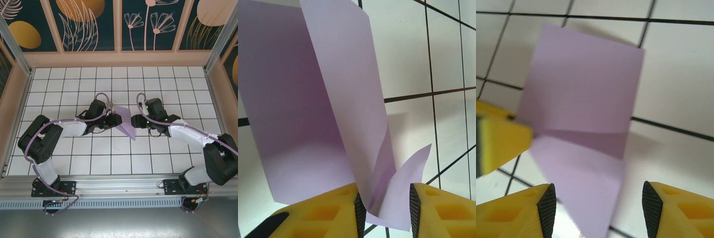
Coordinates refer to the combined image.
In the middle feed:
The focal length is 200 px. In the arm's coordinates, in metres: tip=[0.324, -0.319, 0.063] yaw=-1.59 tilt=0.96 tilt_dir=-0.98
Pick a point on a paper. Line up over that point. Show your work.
Paper: pixel (302, 99)
Spot straight below the gripper: (326, 173)
Gap right in the picture ≈ -0.017 m
Gap up in the picture ≈ 0.047 m
Picture right, in the arm's axes = (cos(yaw), sin(yaw)) = (cos(-1.59), sin(-1.59)) = (-0.019, -1.000)
Picture up, in the arm's axes = (-sin(yaw), cos(yaw)) = (1.000, -0.019)
Move = gap right × picture right + gap up × picture up = -0.017 × (-0.019, -1.000) + 0.047 × (1.000, -0.019) = (0.047, 0.016) m
Goal = tip + move = (0.324, -0.319) + (0.047, 0.016) = (0.371, -0.303) m
Distance to move = √(0.047² + 0.016²) = 0.050 m
Lined up to begin with (within 0.02 m)? 0.050 ≥ 0.02, so no
